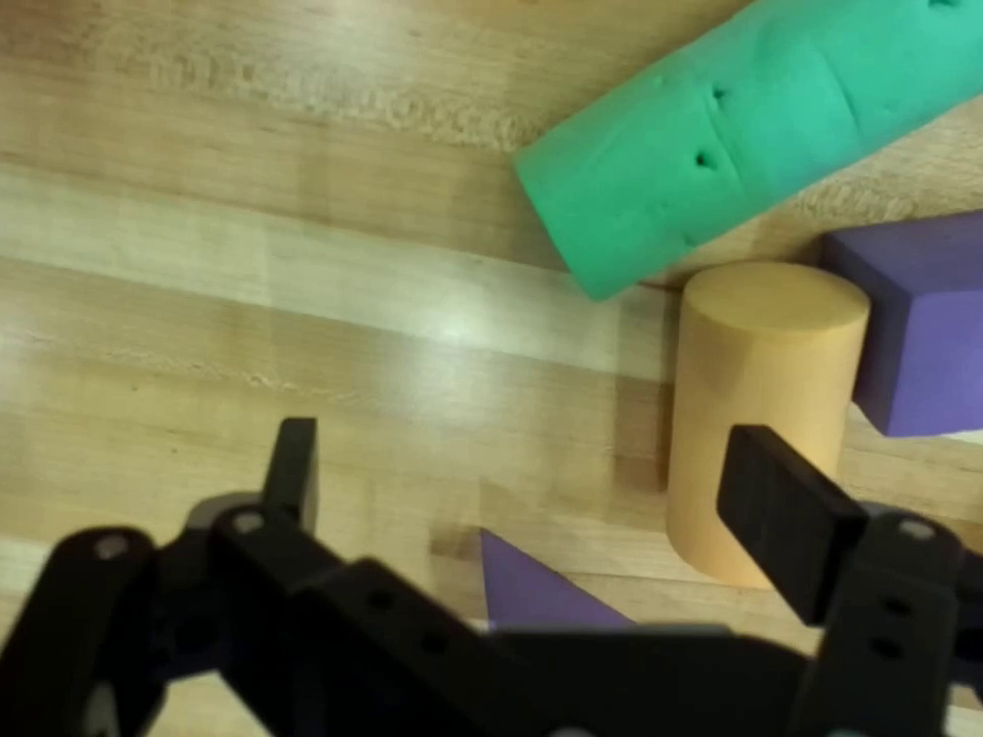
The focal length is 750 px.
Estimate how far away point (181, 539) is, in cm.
11.9
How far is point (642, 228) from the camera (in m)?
0.146
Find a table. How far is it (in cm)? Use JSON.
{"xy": [137, 338], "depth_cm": 21.0}
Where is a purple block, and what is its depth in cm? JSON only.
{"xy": [972, 344], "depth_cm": 15.1}
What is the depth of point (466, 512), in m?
0.234
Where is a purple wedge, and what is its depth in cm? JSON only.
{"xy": [535, 594], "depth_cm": 22.5}
